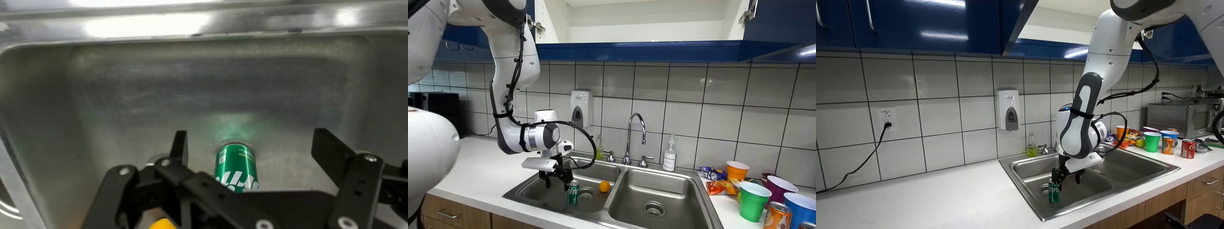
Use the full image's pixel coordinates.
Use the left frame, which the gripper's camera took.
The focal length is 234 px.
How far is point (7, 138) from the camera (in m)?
0.210
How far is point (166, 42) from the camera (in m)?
0.259
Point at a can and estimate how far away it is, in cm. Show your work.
Location: (237, 168)
Edge pixels: (214, 170), (256, 165)
Span in the image = sqrt((256 - 214)**2 + (170 - 165)**2) = 42 px
Real span ~ 5.0 cm
Distance from the camera = focal length * real span / span in the image = 234 * 5.0 / 42 = 27.9 cm
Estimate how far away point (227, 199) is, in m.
0.083
